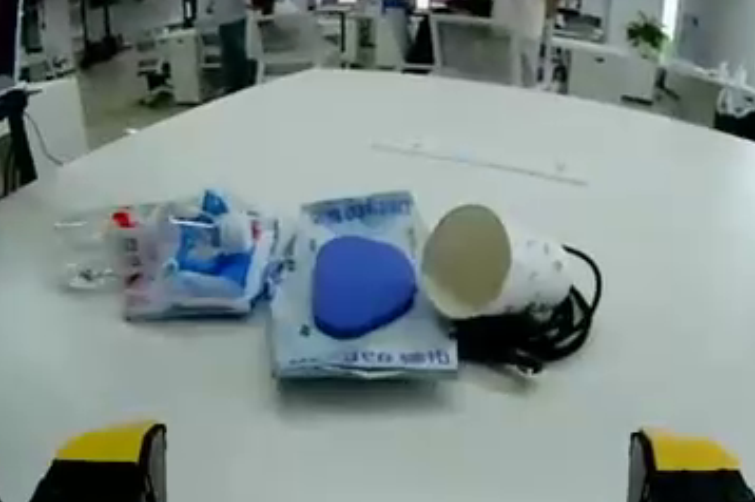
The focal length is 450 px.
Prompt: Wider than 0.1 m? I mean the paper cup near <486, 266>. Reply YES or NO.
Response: NO

